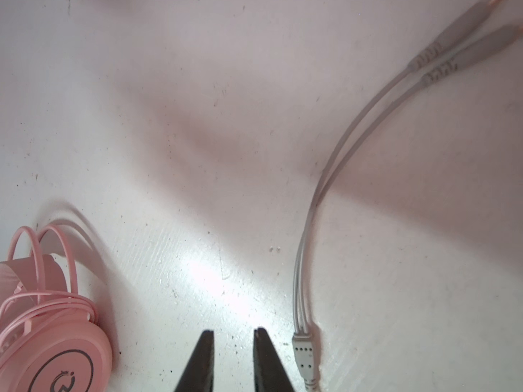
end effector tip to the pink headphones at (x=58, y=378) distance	0.222 meters
